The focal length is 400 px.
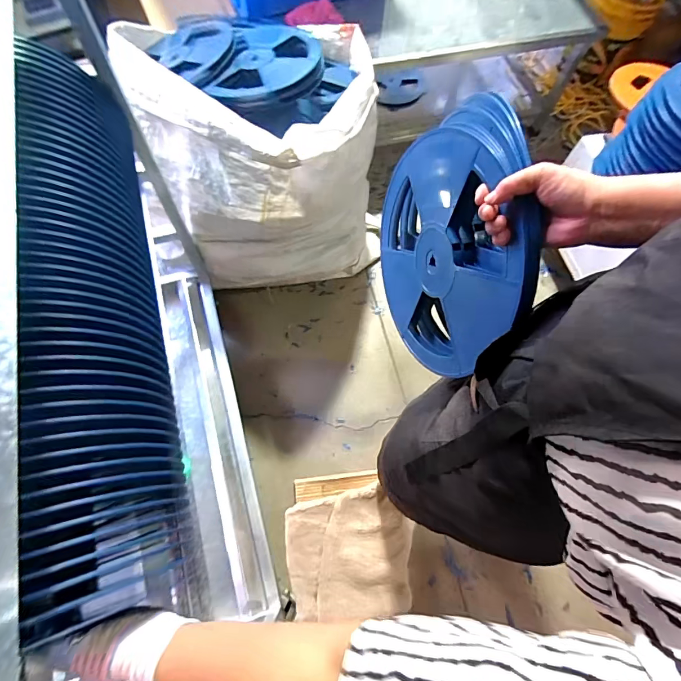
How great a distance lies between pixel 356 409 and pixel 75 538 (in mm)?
850

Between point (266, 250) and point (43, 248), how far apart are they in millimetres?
589

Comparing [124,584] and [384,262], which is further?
[384,262]

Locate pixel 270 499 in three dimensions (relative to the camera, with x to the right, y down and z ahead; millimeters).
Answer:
(-201, 456, 1124)

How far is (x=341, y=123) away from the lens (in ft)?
3.149

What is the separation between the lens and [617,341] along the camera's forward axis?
23.9 cm

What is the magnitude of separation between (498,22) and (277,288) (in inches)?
43.76

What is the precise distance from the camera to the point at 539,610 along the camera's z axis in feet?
3.562

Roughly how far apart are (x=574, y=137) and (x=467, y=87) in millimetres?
526

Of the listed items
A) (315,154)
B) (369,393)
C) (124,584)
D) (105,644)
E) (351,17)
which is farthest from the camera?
(351,17)

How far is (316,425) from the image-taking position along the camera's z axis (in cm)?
124.5

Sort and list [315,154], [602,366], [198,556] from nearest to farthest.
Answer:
[602,366] < [198,556] < [315,154]

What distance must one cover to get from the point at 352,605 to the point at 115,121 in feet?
3.469

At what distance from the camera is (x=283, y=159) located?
842 mm

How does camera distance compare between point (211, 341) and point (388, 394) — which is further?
point (388, 394)

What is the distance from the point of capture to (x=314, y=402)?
126.2cm

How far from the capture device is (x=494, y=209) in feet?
1.366

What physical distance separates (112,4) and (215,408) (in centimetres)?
162.1

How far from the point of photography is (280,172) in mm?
896

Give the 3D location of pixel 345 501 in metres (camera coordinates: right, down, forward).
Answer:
(0.010, 0.367, 0.894)

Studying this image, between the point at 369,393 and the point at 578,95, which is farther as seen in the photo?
the point at 578,95

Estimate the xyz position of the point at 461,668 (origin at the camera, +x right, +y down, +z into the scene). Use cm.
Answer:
(5.7, 15.6, 18.5)

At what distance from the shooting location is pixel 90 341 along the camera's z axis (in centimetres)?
62.5
